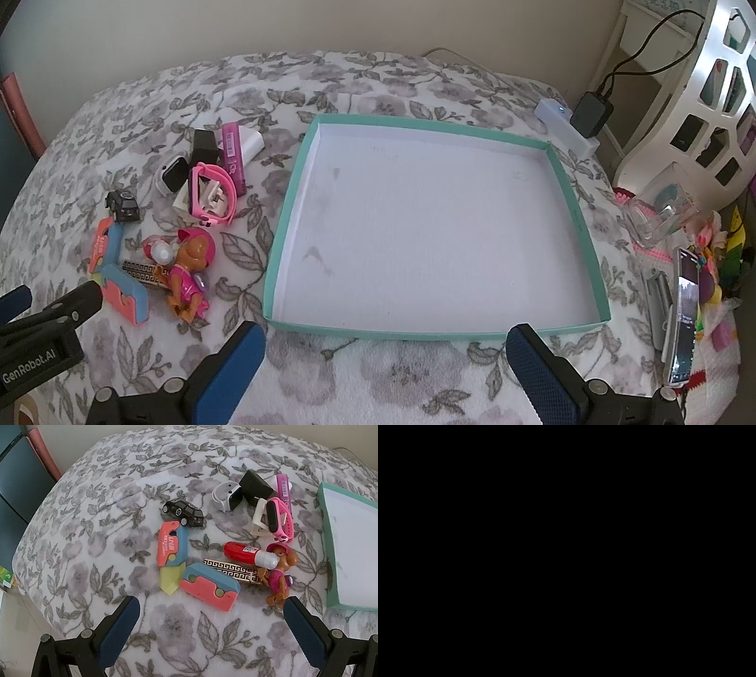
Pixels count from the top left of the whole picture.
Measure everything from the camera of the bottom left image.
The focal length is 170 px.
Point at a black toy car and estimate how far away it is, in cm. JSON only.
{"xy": [185, 515], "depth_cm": 24.6}
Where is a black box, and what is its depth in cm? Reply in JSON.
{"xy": [255, 488], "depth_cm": 25.1}
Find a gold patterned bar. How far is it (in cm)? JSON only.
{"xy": [231, 572], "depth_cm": 21.6}
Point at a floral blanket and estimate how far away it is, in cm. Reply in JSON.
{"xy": [205, 649], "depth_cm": 18.5}
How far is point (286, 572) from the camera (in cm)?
22.3
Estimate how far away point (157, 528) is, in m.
0.274
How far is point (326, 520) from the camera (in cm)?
23.2
